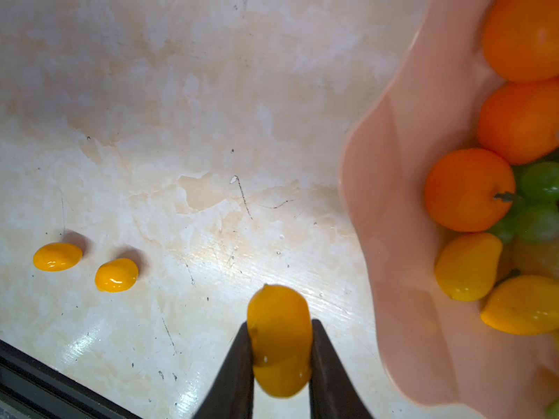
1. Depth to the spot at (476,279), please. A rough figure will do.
Approx. 13 centimetres.
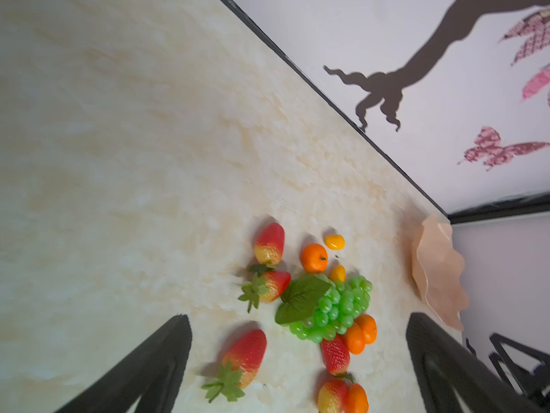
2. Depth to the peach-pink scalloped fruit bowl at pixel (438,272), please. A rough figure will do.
Approx. 61 centimetres.
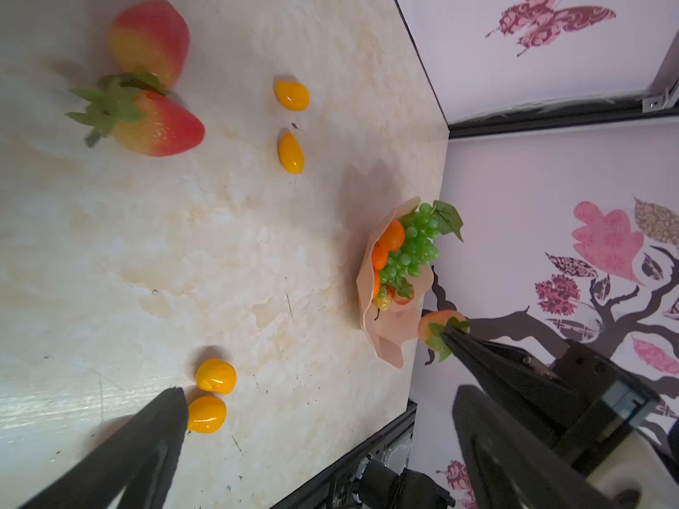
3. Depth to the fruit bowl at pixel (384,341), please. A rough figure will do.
Approx. 48 centimetres.
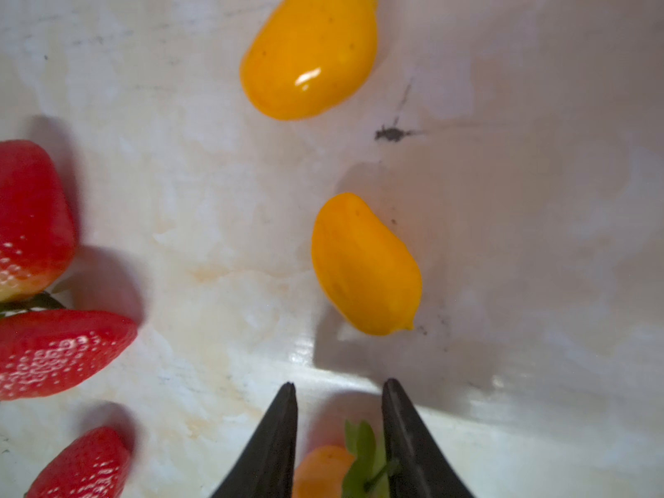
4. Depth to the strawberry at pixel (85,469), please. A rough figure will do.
Approx. 13 centimetres.
